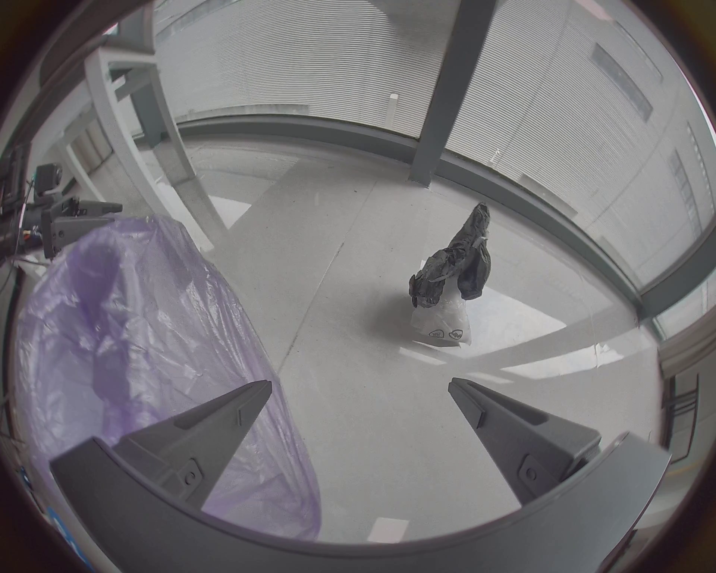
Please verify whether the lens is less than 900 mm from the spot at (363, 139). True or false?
True.
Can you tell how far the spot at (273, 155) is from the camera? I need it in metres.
Its depth is about 0.519 m.
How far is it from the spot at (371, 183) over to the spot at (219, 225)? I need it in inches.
Around 15.3 in.
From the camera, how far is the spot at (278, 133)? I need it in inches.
The depth is 22.3 in.
